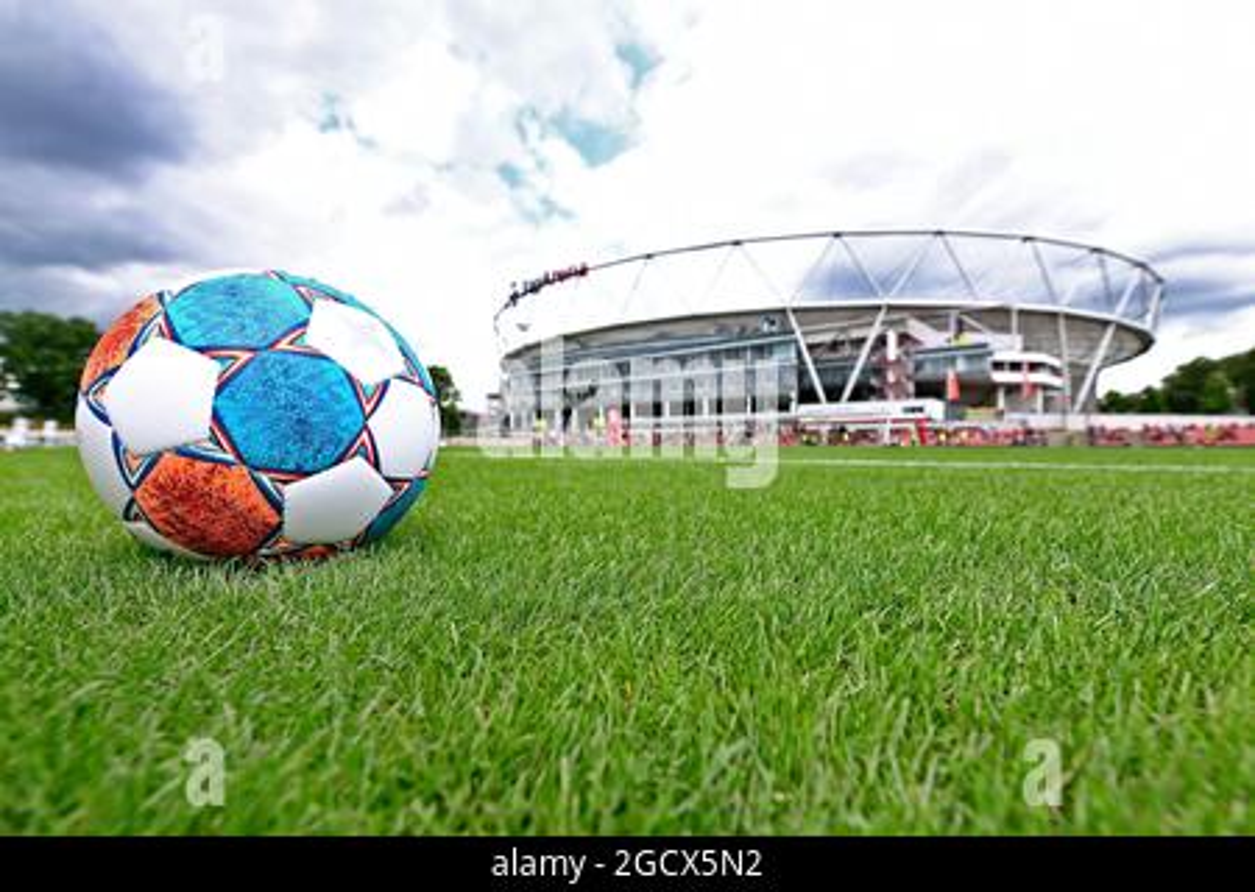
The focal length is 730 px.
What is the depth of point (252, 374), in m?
0.431
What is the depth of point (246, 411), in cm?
42.8
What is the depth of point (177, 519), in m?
0.438
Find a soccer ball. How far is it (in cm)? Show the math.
Location: (257, 419)
Edges: (79, 411), (439, 430)
Size in pixels = sqrt((439 - 79)^2 + (430 - 411)^2) = 361 px
True size: about 22.0 cm
Depth = focal length * true size / size in pixels = 730 * 22.0 / 361 = 44.5 cm
